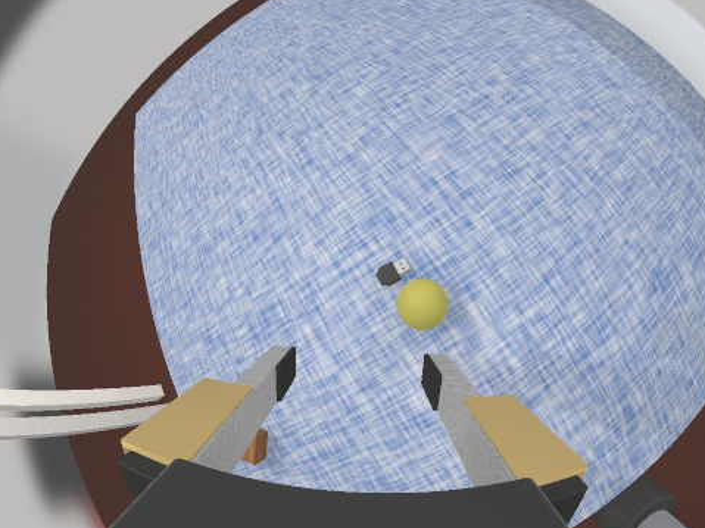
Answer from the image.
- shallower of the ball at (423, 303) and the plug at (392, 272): the ball
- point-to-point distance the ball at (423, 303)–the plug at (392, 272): 5.6 cm
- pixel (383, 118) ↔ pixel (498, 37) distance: 23.1 cm
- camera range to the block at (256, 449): 25.1 cm
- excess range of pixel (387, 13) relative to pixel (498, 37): 7.3 cm
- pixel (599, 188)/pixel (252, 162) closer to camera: pixel (599, 188)
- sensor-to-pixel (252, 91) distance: 40.6 cm
